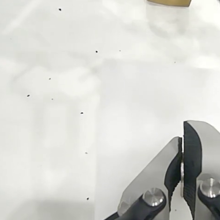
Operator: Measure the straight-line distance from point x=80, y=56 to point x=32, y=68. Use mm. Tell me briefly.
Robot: I'd say 39 mm.
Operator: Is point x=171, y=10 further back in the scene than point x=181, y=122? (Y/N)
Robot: Y
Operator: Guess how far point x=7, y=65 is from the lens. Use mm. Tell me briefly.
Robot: 202 mm from the camera.
